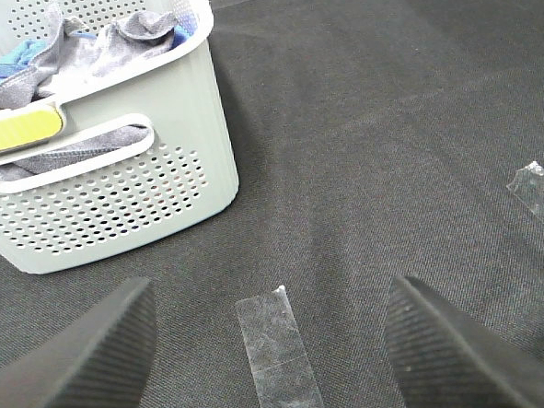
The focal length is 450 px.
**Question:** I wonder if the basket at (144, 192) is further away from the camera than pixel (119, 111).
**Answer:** yes

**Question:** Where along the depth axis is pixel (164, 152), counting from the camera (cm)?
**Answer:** Somewhere near 36.3 cm.

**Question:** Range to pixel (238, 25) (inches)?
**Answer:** Its depth is about 26.7 in.

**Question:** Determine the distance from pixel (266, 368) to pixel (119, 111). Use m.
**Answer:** I get 0.222 m.

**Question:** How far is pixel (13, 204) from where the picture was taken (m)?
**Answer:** That's 0.350 m.

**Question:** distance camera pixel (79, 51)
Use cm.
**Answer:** Estimated at 53.4 cm.

